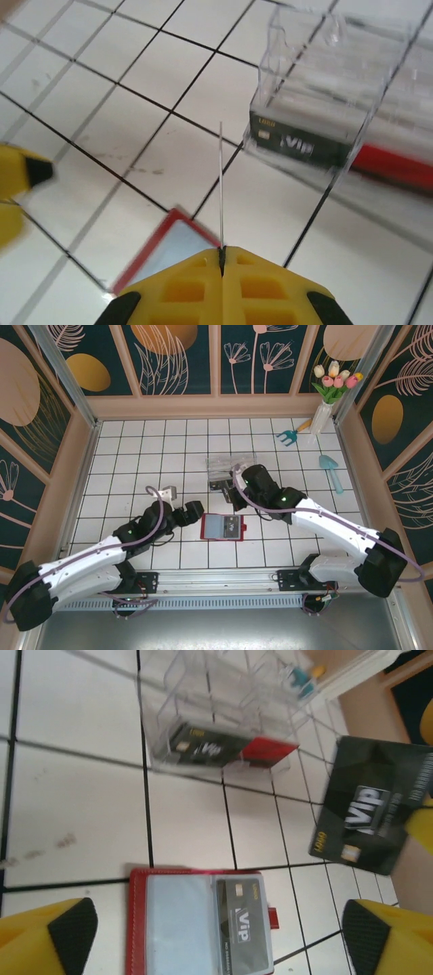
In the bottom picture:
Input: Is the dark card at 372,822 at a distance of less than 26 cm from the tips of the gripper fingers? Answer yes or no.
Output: Yes.
